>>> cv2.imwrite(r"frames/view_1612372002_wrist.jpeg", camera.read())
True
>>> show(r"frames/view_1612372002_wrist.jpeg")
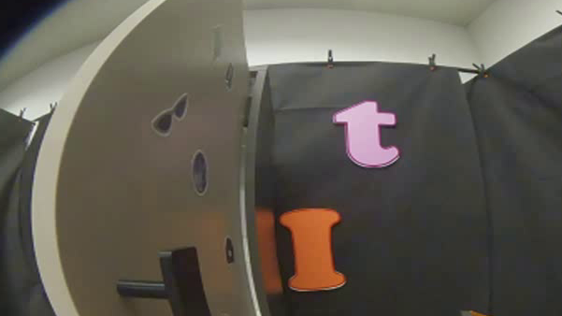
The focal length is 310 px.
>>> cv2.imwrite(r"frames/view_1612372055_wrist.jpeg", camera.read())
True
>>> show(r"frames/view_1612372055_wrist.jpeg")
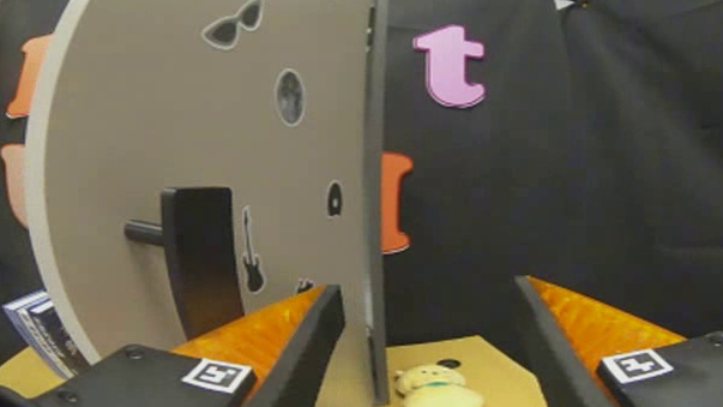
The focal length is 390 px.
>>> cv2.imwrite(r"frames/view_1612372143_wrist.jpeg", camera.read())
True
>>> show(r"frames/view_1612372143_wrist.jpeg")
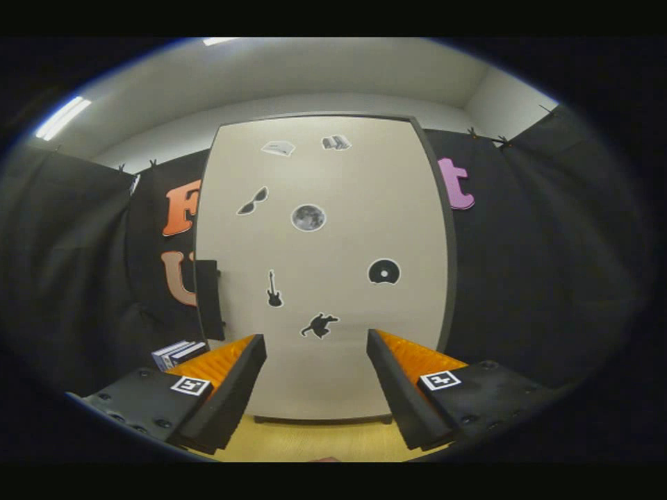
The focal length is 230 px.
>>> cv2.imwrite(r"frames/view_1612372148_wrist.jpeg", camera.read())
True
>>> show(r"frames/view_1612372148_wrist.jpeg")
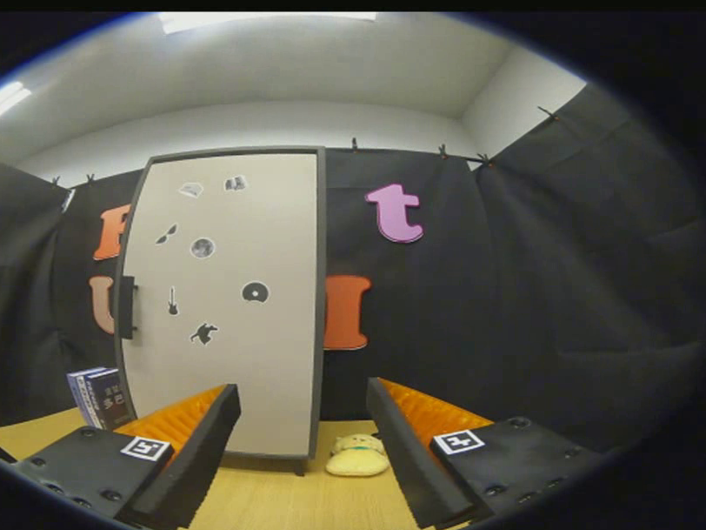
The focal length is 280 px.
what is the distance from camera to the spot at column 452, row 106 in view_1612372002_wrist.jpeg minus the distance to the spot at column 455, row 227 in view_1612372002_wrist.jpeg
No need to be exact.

150 mm

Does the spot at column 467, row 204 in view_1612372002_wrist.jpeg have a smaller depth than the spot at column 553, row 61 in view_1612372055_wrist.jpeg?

yes

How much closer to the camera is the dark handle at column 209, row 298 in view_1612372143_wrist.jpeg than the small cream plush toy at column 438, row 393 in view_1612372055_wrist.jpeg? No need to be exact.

356 mm

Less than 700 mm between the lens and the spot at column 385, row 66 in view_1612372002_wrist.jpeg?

no

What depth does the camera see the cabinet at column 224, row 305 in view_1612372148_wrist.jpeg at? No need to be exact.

470 mm

